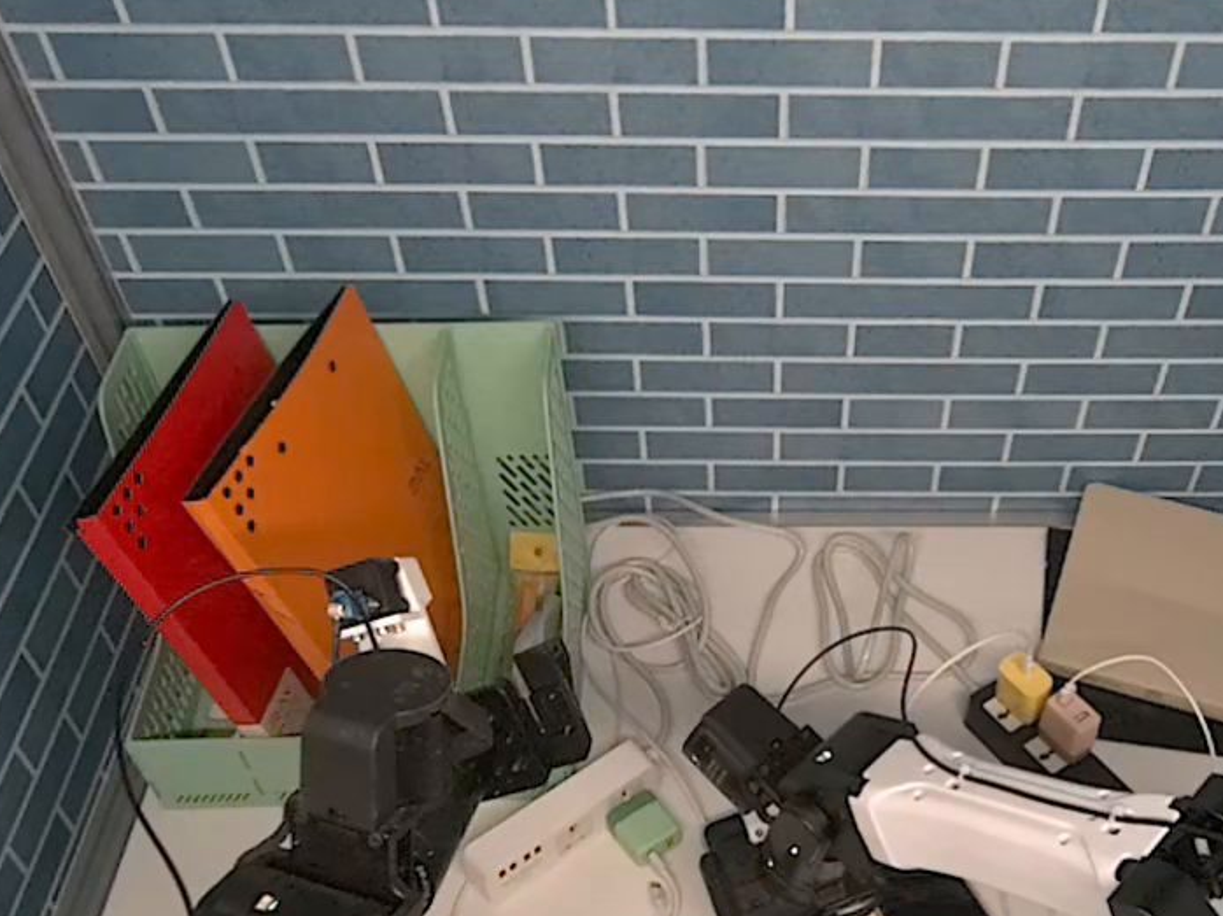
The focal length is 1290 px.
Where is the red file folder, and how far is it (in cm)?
(139, 514), 84.2 cm
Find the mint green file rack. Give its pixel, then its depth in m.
(148, 363), 1.003 m
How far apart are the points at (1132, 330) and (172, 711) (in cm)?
86.1
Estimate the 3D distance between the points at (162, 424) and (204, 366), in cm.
7.7
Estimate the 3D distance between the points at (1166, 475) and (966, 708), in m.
0.346
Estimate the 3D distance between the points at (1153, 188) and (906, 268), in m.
0.200
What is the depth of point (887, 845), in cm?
70.0
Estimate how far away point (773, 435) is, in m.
1.204
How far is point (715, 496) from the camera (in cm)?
125.4
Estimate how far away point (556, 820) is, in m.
0.975
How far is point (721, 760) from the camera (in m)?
0.805
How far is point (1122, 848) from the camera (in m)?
0.584
